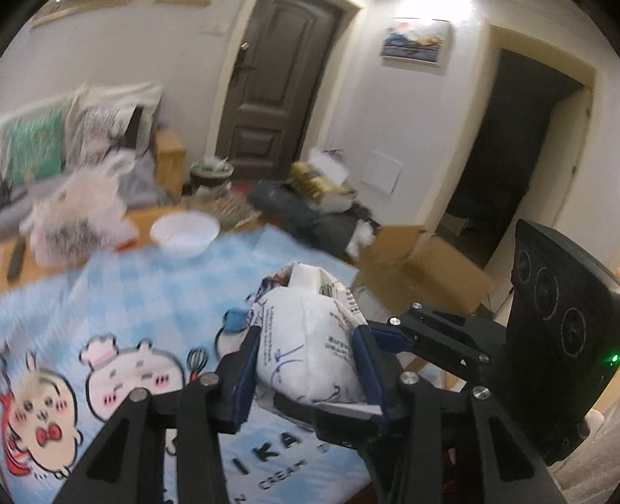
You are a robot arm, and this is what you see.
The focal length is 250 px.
1. I wonder if the white snack bag @ (310,337) is further away from the camera than the bench @ (127,292).
no
2. Let me know the depth of the white bowl @ (185,234). No need to be exact. Spell it out.
nineteen inches
3. How far is the open cardboard box @ (420,264) from the spot at (429,389)? No need to be exact. Spell it out.
fifteen inches
4. please estimate depth for the spot at (429,389)
No need to be exact. Spell it out.
three inches
5. Find the distance between the spot at (207,365) and the camera. No need to be exact. Spell it out.
eleven inches
